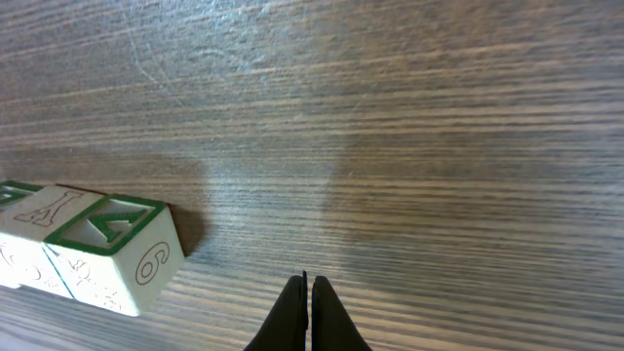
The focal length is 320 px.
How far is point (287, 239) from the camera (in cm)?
11.3
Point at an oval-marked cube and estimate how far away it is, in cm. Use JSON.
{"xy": [113, 250], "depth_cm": 10.0}
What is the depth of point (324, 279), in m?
0.088
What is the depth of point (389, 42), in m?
0.072
